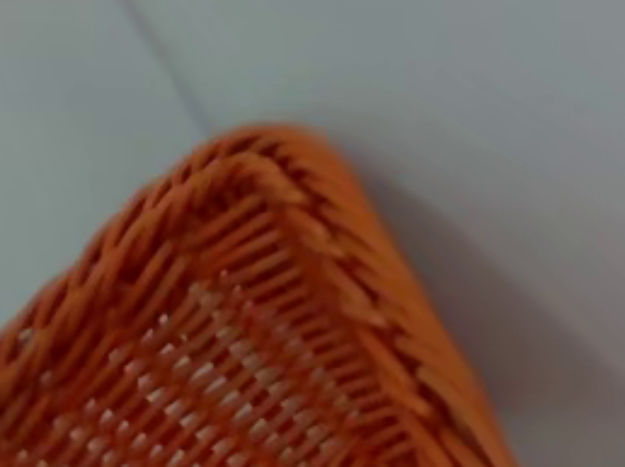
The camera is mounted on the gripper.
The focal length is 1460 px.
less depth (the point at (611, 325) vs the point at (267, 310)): The point at (611, 325)
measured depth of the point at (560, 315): 31.2 cm
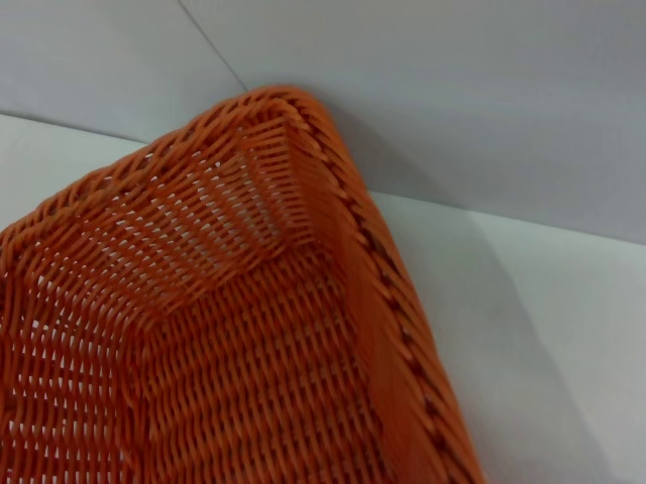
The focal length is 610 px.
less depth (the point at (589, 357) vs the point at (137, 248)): The point at (589, 357)
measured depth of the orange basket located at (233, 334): 32.5 cm
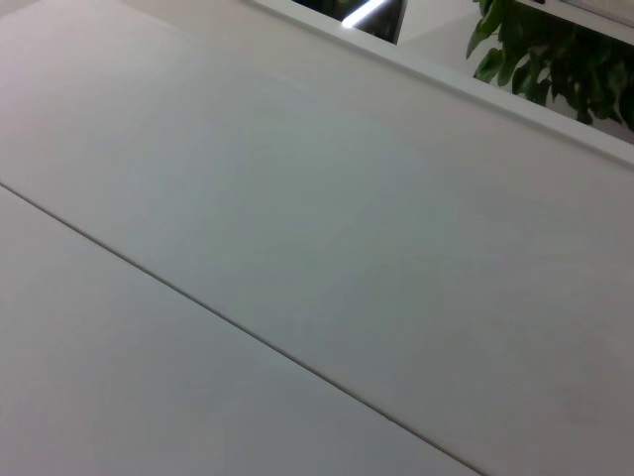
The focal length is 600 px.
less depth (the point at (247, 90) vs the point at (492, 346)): The point at (492, 346)
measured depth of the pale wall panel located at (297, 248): 66.6 cm
